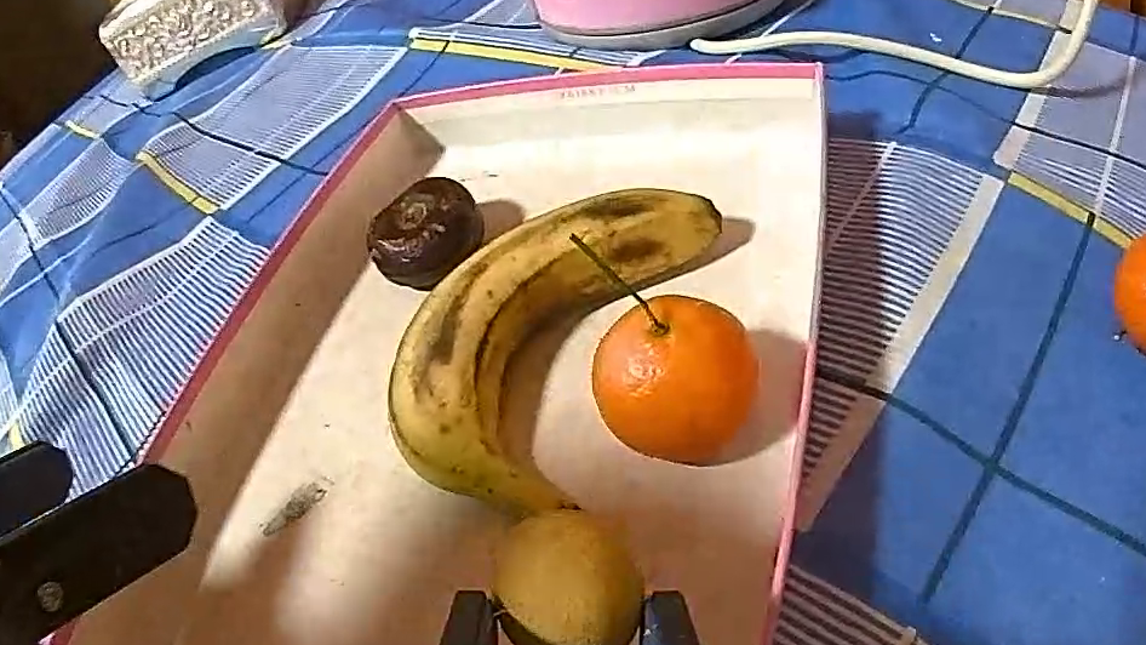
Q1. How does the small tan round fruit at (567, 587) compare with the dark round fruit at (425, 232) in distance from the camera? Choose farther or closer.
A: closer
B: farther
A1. A: closer

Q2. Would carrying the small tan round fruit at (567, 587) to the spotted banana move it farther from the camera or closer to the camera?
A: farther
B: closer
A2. A: farther

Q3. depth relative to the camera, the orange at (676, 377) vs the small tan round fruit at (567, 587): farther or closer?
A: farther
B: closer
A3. A: farther

